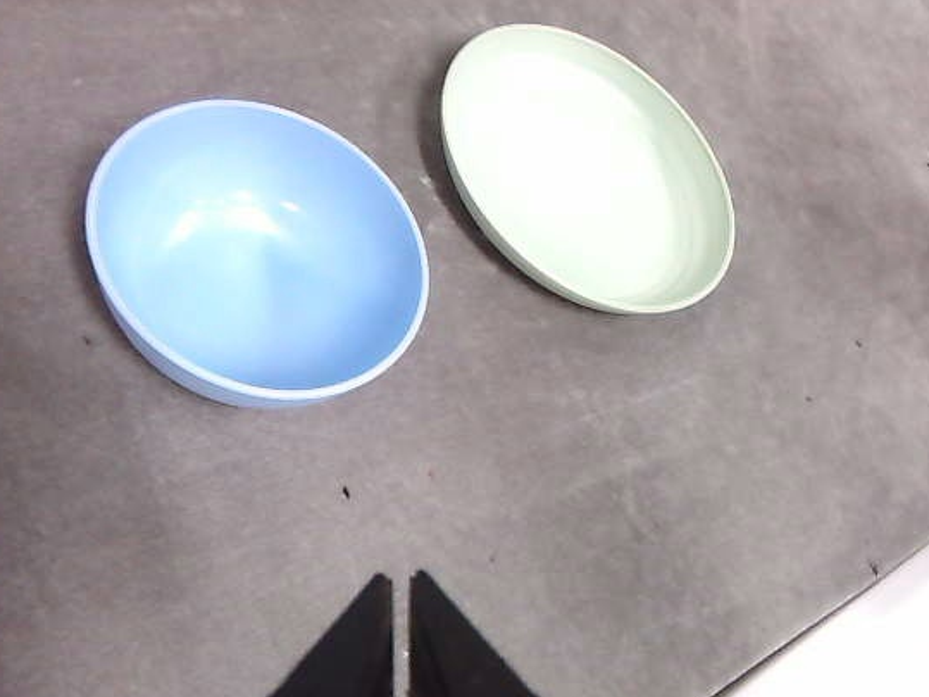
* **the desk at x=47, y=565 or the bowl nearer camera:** the desk
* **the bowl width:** 13.7 cm
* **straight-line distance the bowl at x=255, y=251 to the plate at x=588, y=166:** 23.9 cm
